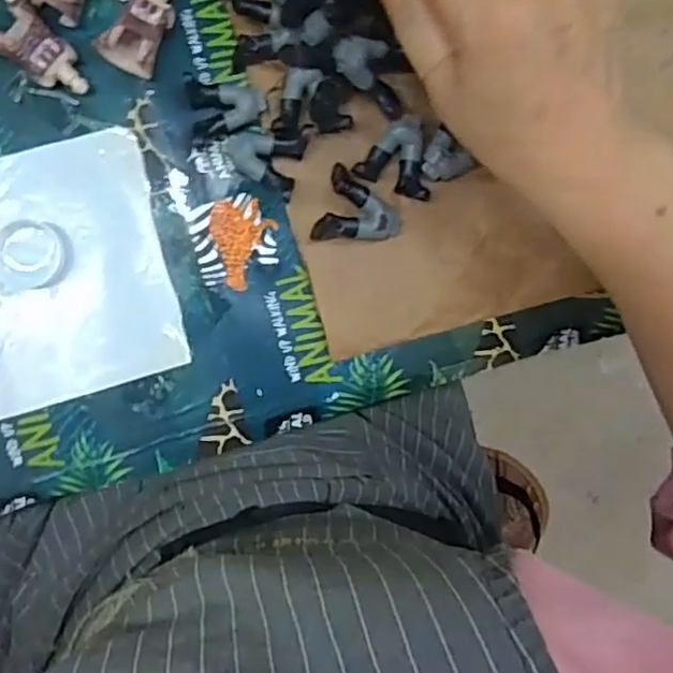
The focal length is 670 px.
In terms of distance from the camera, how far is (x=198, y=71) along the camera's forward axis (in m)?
0.317

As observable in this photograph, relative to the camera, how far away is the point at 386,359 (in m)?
0.342

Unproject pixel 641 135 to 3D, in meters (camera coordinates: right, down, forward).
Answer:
(0.117, -0.080, 0.272)

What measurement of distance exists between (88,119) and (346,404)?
190mm

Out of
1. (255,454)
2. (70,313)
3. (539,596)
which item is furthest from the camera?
(255,454)

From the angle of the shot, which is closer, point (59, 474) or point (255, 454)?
point (59, 474)

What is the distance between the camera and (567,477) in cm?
113.5

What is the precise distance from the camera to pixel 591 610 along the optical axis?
24.2cm

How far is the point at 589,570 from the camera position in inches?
43.62

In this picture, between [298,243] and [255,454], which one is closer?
[298,243]

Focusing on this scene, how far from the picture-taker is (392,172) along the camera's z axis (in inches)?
13.17

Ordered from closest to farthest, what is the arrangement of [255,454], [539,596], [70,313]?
1. [539,596]
2. [70,313]
3. [255,454]

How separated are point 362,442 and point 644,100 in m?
0.252

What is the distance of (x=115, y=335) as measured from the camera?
12.49 inches

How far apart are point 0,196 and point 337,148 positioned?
0.546 ft

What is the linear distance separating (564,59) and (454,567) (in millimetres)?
192

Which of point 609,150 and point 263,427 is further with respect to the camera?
point 263,427

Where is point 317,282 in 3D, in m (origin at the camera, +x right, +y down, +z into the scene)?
(-0.012, -0.028, 0.334)

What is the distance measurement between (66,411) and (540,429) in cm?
96.0

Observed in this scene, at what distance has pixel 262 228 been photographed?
0.329 metres

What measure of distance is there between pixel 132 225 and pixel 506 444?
3.198 feet

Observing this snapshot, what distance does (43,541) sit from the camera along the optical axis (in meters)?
0.410

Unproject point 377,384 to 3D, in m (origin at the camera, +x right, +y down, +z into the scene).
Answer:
(0.018, 0.022, 0.343)
